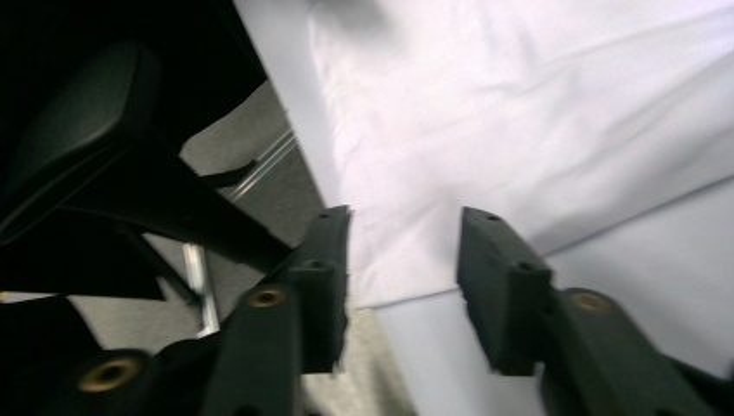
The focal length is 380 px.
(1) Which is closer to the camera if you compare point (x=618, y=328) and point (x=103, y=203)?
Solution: Point (x=618, y=328) is closer.
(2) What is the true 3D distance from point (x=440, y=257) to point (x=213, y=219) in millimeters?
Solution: About 316 millimetres, straight-line.
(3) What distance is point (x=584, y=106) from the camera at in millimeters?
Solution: 133 millimetres from the camera.
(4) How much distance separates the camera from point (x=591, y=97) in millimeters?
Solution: That's 132 millimetres.
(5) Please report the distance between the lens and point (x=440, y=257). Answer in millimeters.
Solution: I'd say 144 millimetres.
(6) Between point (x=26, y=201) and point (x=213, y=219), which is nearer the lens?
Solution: I'd say point (x=26, y=201).
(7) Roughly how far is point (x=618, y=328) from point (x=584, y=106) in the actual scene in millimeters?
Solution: Around 98 millimetres.
